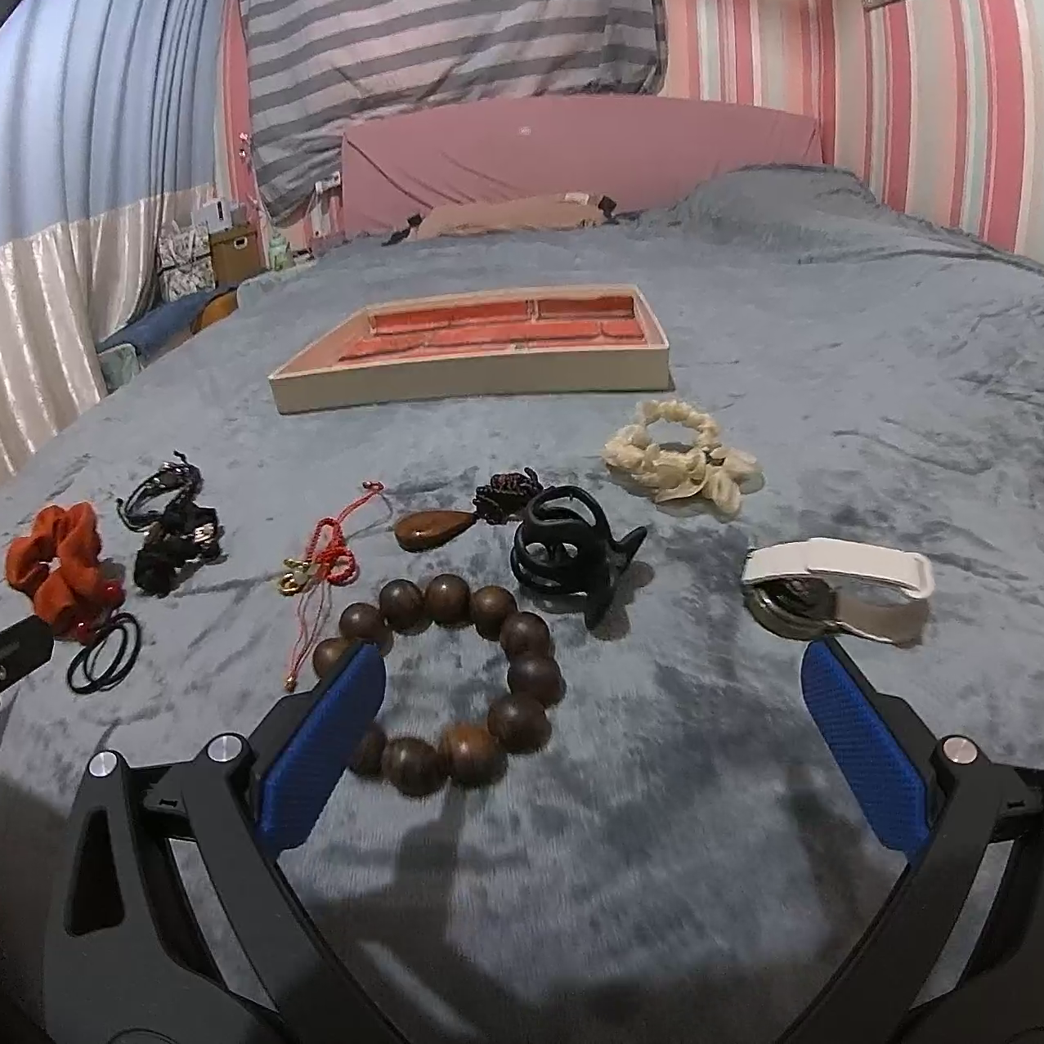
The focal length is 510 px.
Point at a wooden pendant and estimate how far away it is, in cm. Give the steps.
Position in the image: (427, 529)
Opposite edges: (396, 537), (477, 517)
Span in the image = √((477 − 396)² + (537 − 517)²) = 83 px
True span ≈ 4.1 cm
Distance = focal length × true span / span in the image = 510 × 4.1 / 83 = 25.2 cm
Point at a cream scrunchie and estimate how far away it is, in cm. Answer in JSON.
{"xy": [713, 470], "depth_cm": 25.2}
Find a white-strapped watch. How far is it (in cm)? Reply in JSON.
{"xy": [790, 592], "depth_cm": 20.2}
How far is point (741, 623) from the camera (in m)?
0.198
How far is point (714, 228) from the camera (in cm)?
129.0
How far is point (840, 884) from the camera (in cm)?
10.3
